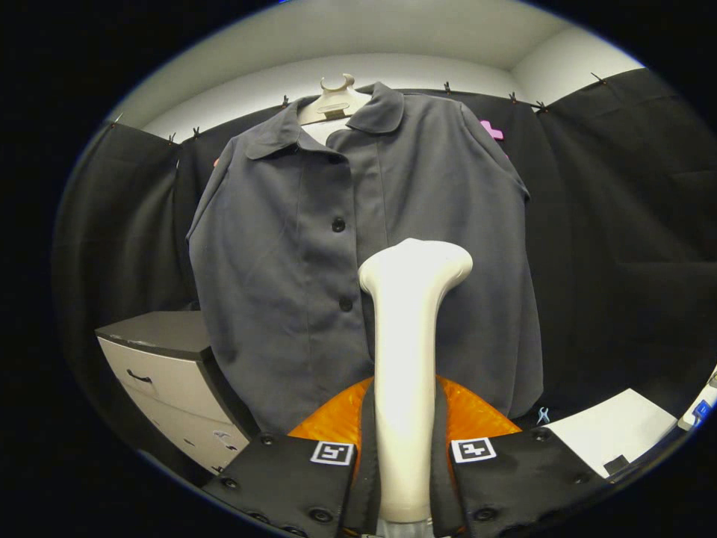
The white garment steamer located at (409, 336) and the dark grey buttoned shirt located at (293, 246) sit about 208 mm from each other.
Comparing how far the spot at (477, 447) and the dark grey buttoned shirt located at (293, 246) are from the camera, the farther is the dark grey buttoned shirt located at (293, 246).
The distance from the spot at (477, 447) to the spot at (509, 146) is 1176 mm.
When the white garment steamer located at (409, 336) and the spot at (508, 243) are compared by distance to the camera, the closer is the white garment steamer located at (409, 336).
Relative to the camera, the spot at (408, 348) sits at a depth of 115 mm.
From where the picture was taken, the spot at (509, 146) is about 789 mm away.
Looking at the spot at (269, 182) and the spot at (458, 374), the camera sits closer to the spot at (458, 374).
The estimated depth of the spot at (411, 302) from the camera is 134 mm.
